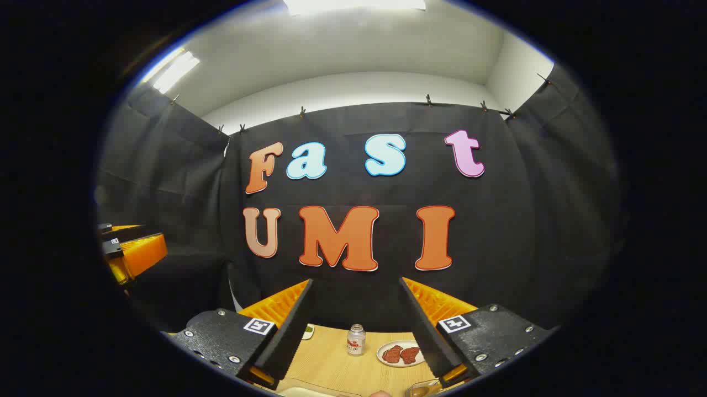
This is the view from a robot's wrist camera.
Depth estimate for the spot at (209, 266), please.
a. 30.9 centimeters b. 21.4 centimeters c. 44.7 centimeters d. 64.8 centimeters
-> d. 64.8 centimeters
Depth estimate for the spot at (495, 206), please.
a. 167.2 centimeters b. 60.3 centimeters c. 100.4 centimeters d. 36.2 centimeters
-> b. 60.3 centimeters
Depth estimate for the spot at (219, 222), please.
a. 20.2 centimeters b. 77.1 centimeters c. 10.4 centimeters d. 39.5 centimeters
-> b. 77.1 centimeters
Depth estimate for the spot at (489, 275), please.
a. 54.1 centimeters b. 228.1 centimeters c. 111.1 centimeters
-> a. 54.1 centimeters
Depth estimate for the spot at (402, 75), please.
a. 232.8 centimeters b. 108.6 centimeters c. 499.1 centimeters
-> b. 108.6 centimeters
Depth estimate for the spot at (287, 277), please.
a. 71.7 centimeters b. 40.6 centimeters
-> a. 71.7 centimeters
